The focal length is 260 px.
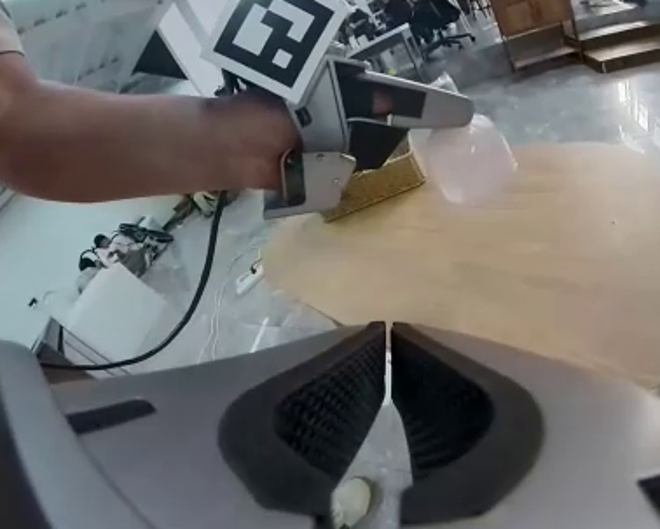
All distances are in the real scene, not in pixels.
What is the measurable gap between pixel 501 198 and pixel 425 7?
3.021 metres

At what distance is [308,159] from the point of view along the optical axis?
17.4 cm

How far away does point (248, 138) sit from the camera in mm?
167

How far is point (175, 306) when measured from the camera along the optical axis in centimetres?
241.6

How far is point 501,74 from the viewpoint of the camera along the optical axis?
5.576 feet

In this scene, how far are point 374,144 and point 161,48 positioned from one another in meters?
5.505

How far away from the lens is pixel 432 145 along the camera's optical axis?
195 mm

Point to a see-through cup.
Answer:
[465,164]

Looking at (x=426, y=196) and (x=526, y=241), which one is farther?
(x=426, y=196)

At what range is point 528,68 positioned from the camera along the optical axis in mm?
1390

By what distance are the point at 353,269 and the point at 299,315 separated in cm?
86.0

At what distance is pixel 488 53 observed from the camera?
163.0 cm

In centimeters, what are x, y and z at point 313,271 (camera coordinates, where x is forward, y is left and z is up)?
(64.7, 4.0, -1.7)

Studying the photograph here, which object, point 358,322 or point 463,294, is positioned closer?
point 463,294

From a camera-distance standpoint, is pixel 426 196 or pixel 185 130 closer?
pixel 185 130

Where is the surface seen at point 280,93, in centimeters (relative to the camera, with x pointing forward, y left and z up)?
(13.0, 3.2, 9.3)

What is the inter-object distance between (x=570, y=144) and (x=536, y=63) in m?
2.019

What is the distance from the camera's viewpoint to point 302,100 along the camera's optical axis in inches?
5.22
